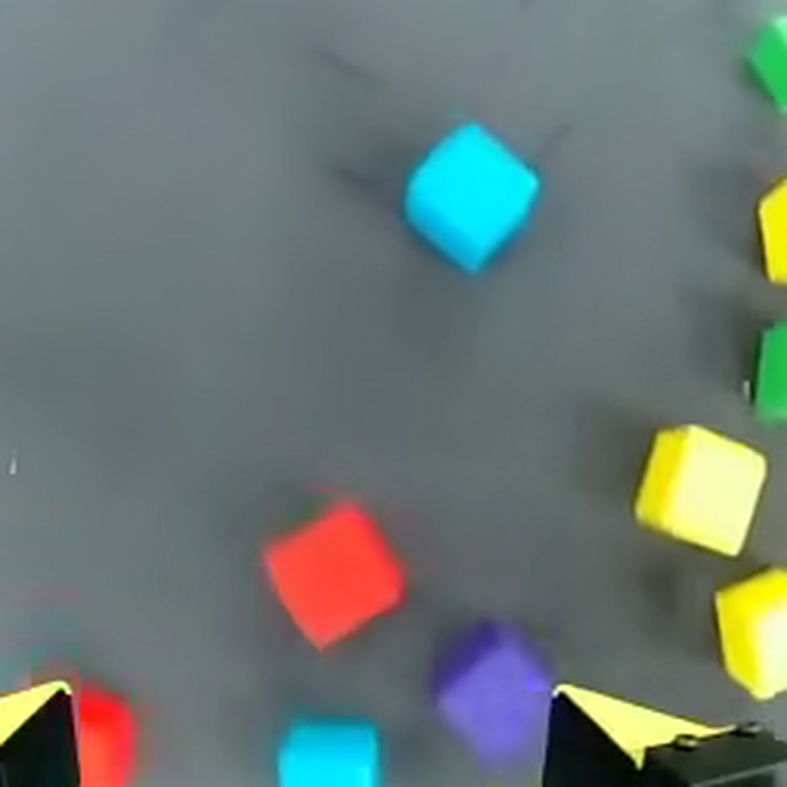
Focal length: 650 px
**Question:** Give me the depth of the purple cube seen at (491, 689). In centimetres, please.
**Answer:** around 18.3cm

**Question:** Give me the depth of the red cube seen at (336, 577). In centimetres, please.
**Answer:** around 19.3cm

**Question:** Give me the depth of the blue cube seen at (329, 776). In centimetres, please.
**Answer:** around 17.8cm

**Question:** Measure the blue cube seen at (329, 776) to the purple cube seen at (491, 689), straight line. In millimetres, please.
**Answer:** around 55mm

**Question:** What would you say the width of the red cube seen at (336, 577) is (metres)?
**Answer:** around 0.037m

